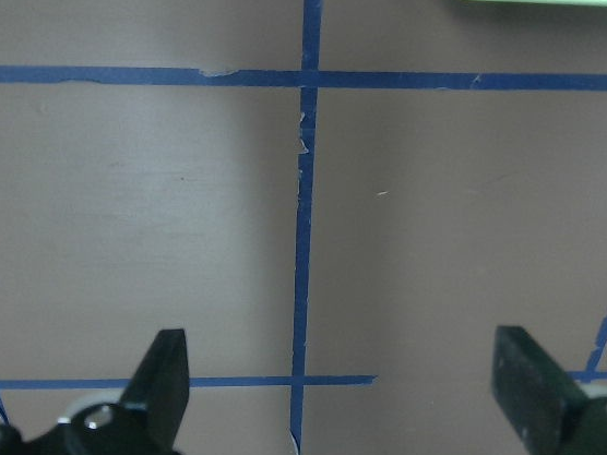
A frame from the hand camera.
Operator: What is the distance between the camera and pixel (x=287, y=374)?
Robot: around 40.4 centimeters
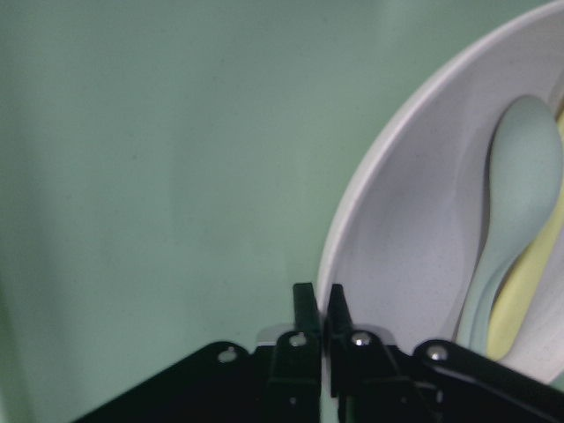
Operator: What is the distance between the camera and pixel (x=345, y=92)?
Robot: around 15.4 centimeters
